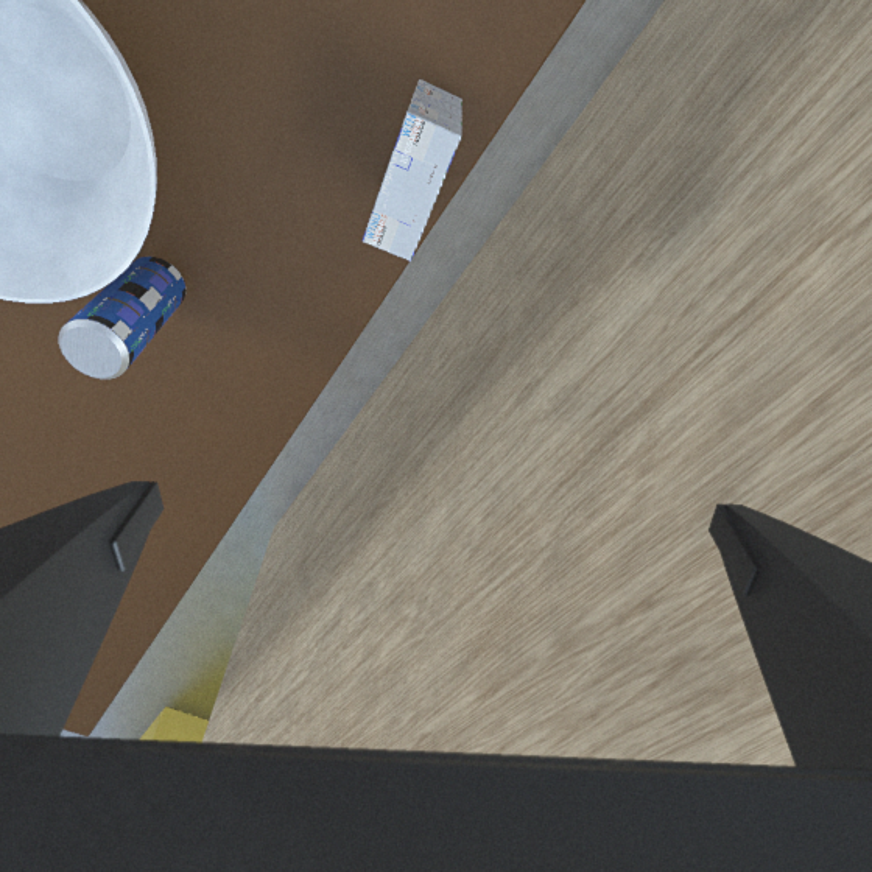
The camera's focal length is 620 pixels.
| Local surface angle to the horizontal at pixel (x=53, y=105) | 0° |
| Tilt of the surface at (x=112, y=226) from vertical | 29° |
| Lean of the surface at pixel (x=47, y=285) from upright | 20° |
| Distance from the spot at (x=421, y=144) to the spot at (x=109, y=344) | 28.0 cm |
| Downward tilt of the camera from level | 52° |
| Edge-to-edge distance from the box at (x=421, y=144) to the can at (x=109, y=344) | 20.7 cm |
